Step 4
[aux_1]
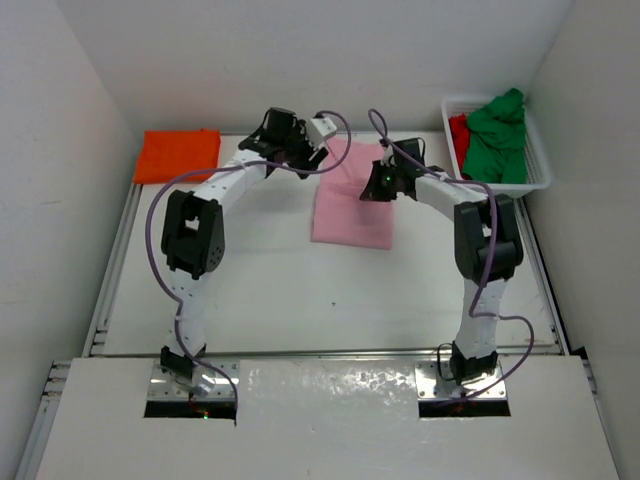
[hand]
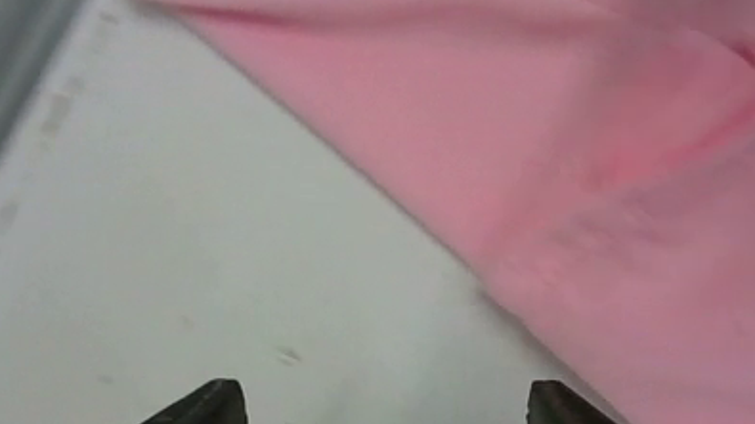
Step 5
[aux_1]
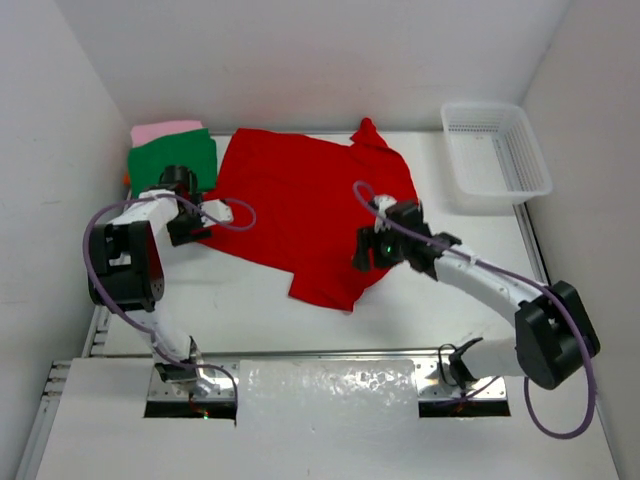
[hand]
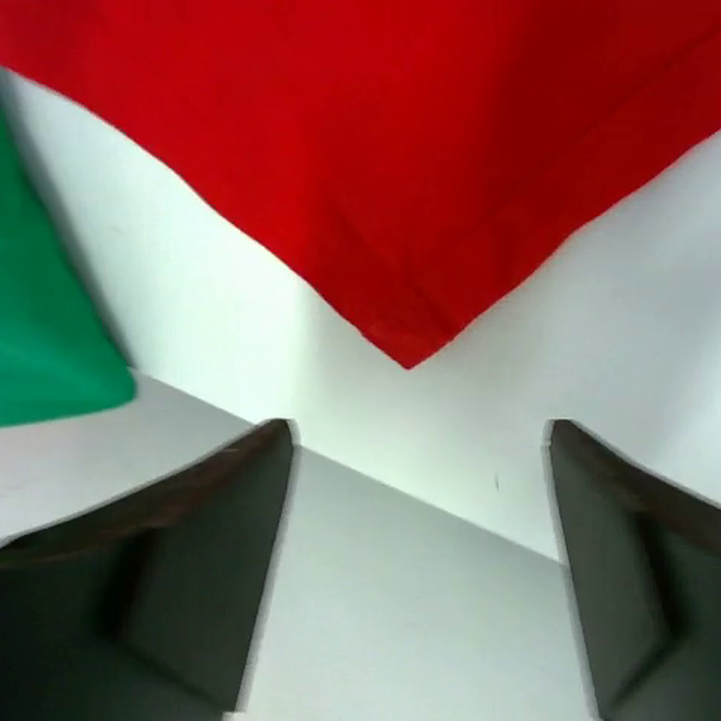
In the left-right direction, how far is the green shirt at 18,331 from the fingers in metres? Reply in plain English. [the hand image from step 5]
Looks like 0.156 m to the left.

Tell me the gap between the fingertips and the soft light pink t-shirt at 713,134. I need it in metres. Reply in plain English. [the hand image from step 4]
The fingertips are 0.164 m from the soft light pink t-shirt at 713,134.

